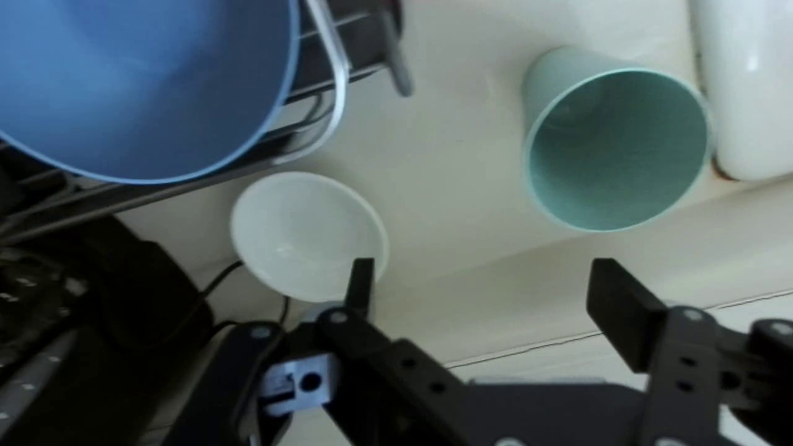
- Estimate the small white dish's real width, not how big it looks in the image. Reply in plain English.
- The small white dish: about 5.4 in.
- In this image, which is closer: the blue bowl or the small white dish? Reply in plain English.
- The blue bowl, by the look of it.
